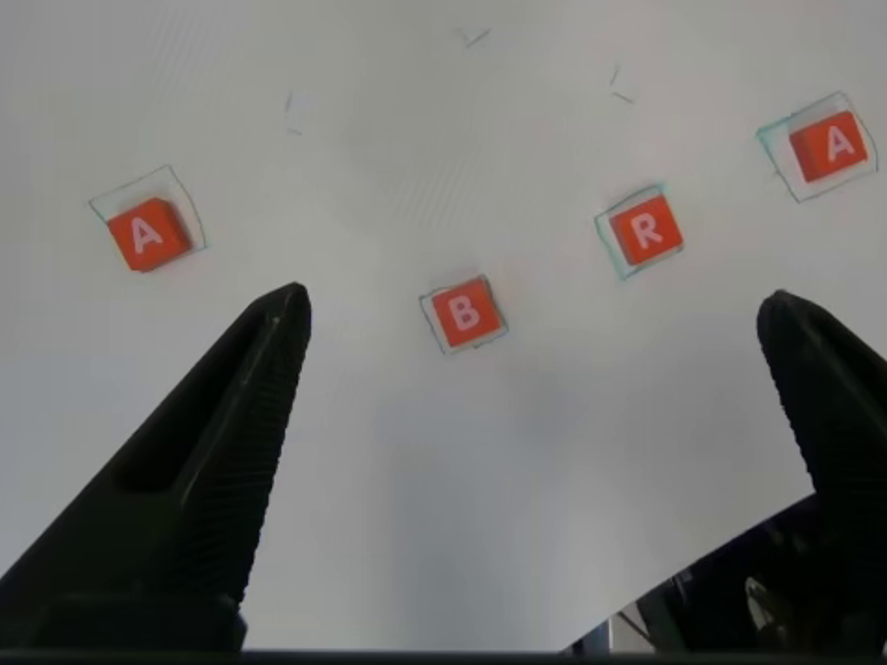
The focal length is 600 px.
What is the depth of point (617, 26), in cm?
33.4
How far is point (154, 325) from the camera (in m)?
0.33
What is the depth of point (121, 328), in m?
0.33
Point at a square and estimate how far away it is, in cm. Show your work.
Pixel: (460, 306)
Opposite edges: (452, 288), (475, 346)
Apparent size = √((475 - 452)² + (346 - 288)²) = 62 px
Physical size ≈ 3.4 cm
Depth = focal length × physical size / apparent size = 600 × 3.4 / 62 = 32.9 cm
